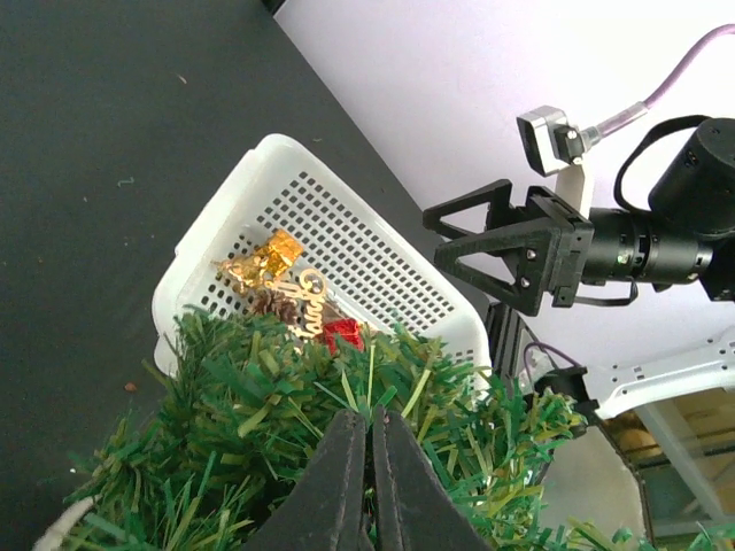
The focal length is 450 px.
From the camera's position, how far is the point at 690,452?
8.271 feet

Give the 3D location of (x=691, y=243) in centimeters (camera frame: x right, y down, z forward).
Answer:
(23.3, -2.5, 32.2)

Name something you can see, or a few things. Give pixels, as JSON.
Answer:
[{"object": "green needles", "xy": [253, 395]}]

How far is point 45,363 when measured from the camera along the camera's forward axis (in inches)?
11.91

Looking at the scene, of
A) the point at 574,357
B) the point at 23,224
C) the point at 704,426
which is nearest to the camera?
the point at 23,224

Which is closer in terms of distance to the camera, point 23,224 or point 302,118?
point 23,224

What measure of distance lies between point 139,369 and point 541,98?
0.700m

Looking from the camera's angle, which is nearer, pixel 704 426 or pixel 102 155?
pixel 102 155

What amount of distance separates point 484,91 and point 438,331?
1.438 ft

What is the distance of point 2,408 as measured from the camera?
276 millimetres

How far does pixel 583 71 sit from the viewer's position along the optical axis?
692mm

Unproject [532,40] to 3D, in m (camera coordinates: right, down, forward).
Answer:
(0.255, -0.372, 0.699)

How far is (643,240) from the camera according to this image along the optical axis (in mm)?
328

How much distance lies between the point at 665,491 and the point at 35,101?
319.9cm

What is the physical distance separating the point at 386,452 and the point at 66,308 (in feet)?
1.117

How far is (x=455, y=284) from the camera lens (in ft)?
2.650

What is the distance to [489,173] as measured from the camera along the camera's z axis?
2.680ft

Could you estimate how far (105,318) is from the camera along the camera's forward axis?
1.128 ft
